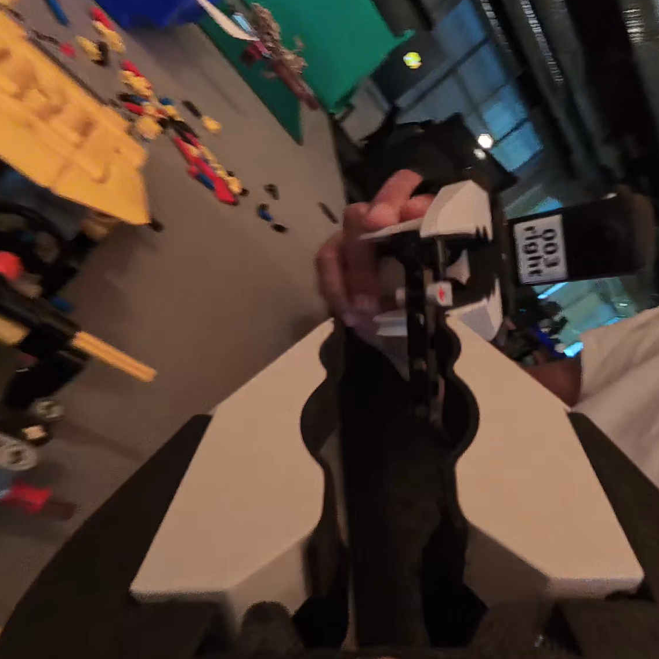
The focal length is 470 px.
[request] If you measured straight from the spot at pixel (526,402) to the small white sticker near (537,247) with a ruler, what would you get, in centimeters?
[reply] 22.3 cm
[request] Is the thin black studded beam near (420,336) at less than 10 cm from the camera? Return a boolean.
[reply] False
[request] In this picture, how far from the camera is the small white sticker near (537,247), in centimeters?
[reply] 28.2 cm
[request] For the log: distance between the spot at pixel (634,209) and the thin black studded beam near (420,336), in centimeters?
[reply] 17.3 cm
